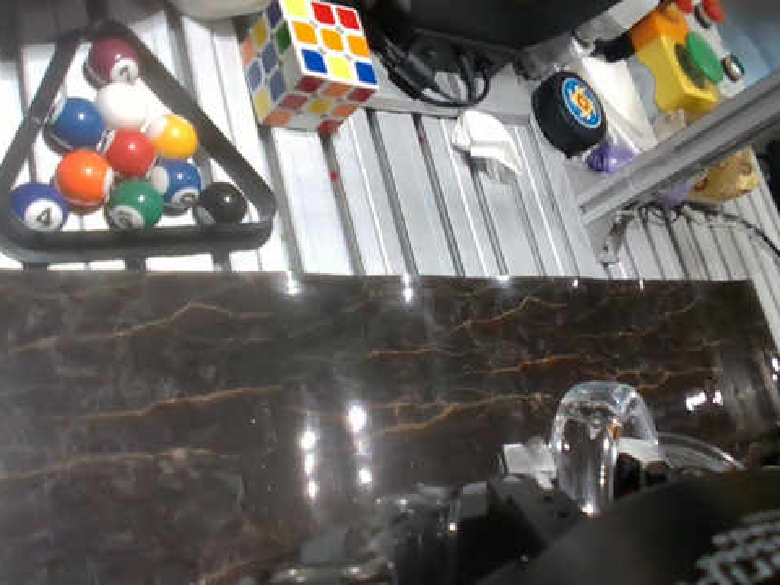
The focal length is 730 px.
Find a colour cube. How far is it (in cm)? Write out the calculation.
Location: (312, 80)
Edge pixels: (244, 66), (372, 66)
Span in the image = 372 - 244 = 128 px
Physical span ~ 7.9 cm
Distance from the camera = focal length * physical span / span in the image = 730 * 7.9 / 128 = 45.1 cm
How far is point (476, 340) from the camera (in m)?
0.496
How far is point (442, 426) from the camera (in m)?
0.448
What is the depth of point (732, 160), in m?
0.761
